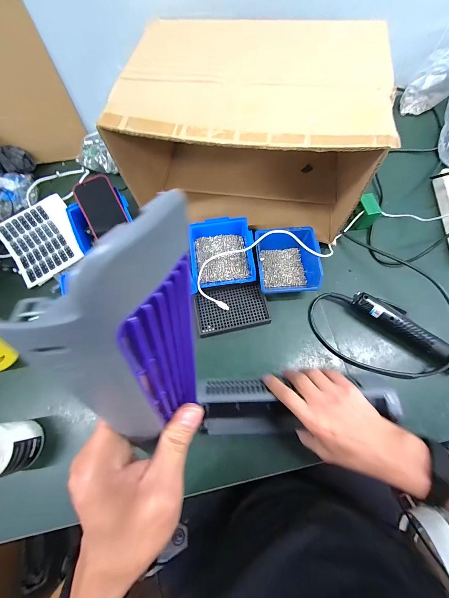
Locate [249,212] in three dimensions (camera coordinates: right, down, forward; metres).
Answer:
(0.057, -0.201, 0.555)

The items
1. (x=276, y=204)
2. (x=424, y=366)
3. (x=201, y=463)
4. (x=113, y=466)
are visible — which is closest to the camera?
(x=113, y=466)

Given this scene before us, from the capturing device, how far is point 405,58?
616mm

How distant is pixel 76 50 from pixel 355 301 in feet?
3.261

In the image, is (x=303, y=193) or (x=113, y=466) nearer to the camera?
(x=113, y=466)

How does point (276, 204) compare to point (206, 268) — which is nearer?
point (206, 268)

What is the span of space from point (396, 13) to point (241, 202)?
585mm

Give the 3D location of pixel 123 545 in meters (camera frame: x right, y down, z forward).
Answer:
(-0.067, 0.162, 0.158)

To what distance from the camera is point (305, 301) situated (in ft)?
1.512

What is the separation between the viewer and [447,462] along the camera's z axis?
0.254m

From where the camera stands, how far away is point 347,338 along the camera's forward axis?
44.2 centimetres

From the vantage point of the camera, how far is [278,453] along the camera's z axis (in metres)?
0.364

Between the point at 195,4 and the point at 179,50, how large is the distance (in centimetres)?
52.6

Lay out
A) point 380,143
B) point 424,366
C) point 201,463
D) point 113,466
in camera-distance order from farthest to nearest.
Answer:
point 424,366
point 201,463
point 380,143
point 113,466

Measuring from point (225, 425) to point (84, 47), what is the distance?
3.415 ft

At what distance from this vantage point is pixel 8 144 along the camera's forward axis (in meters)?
0.580

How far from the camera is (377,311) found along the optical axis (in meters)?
0.420

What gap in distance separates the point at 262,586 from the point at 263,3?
3.948 ft

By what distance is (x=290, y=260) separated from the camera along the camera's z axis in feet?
1.615

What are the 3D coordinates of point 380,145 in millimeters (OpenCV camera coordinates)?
(200, -196, 306)

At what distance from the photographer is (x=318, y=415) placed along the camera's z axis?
290mm

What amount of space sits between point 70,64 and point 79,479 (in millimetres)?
1016

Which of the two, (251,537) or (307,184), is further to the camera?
(307,184)
